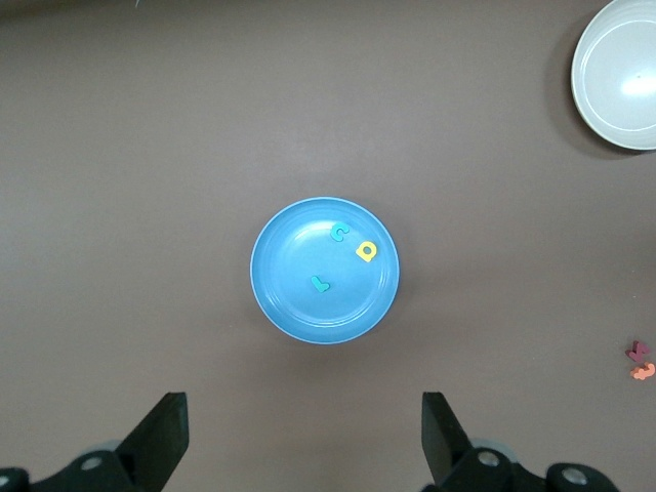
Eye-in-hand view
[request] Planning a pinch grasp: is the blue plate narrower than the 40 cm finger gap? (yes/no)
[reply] yes
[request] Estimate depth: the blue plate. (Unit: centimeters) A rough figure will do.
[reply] 54 cm
